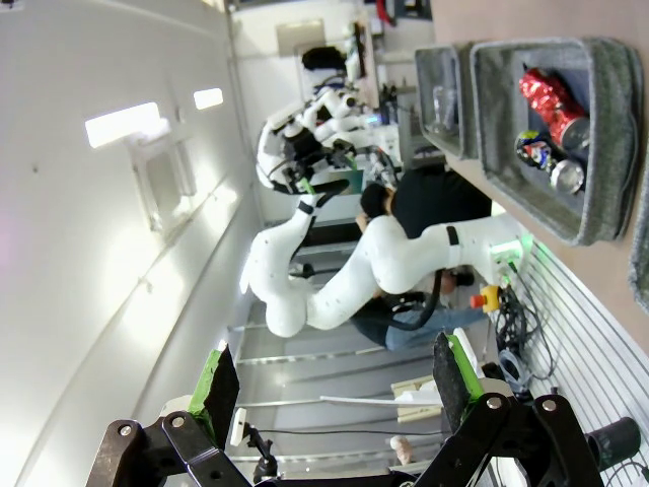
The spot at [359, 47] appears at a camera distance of 2.1 metres.
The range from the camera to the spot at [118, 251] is 2.2 metres.
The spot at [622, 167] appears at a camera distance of 0.3 metres.
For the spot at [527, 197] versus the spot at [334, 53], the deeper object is the spot at [334, 53].
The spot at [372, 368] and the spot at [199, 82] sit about 3.7 metres from each other.
